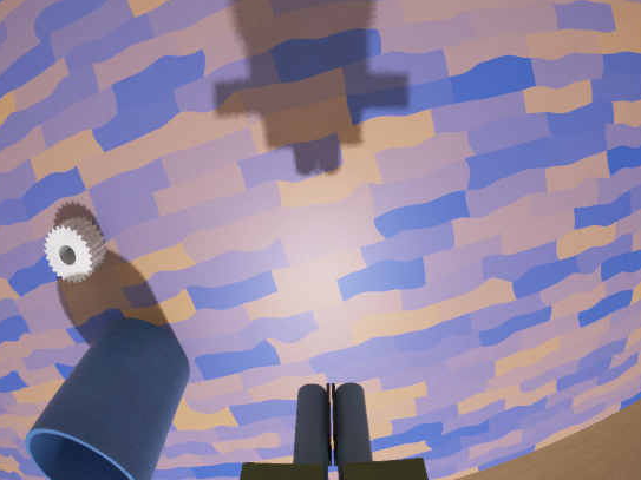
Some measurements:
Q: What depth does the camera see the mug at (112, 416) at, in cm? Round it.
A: 16 centimetres
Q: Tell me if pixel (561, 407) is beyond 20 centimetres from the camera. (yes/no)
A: yes
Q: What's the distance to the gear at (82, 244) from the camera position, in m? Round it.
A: 0.20 metres
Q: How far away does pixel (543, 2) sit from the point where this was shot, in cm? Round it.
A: 17 centimetres
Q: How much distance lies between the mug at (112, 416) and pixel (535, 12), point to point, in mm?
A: 324 millimetres
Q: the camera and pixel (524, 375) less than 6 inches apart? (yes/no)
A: no
